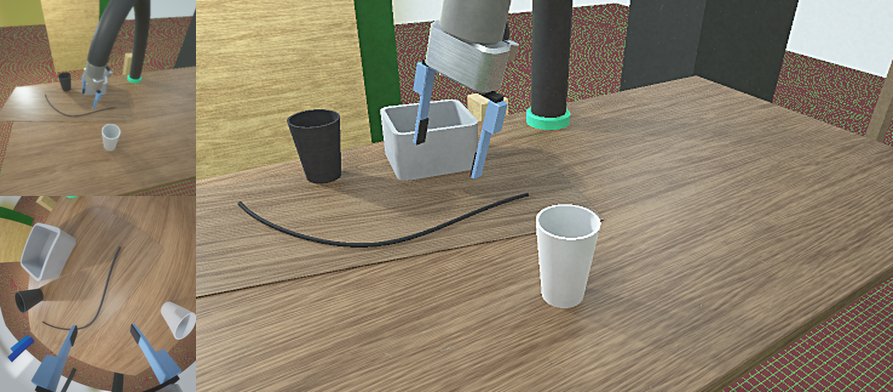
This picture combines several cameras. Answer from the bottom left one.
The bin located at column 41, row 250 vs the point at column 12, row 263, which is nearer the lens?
The bin located at column 41, row 250.
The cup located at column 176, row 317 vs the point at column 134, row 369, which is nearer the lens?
The cup located at column 176, row 317.
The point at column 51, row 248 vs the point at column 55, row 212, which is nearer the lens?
The point at column 51, row 248.
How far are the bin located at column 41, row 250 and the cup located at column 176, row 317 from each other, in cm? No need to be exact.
44 cm.
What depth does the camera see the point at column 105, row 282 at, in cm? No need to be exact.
23 cm.
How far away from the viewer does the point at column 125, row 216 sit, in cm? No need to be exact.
17 cm.
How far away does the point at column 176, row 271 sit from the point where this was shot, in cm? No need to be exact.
18 cm.
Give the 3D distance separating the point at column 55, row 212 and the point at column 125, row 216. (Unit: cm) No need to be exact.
26 cm.
